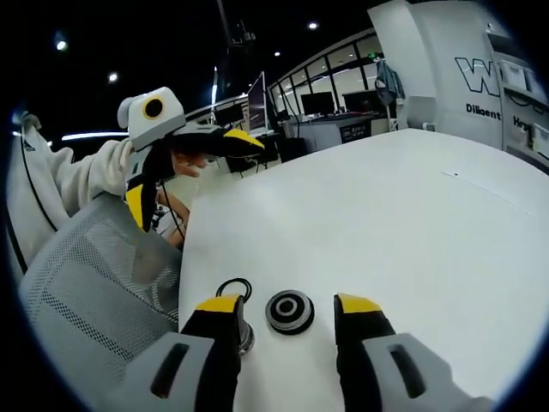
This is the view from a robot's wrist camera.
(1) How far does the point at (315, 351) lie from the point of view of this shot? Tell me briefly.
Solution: Roughly 11.8 centimetres from the viewpoint.
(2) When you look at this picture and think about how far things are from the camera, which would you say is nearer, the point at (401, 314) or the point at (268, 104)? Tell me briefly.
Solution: Closer: the point at (401, 314)
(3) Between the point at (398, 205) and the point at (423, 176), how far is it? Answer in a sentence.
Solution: The distance is about 15.2 centimetres.
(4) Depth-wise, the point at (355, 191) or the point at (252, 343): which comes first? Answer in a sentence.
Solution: The point at (252, 343) is closest.
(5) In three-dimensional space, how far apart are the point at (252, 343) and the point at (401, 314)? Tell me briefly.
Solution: Roughly 13.7 centimetres in a straight line.
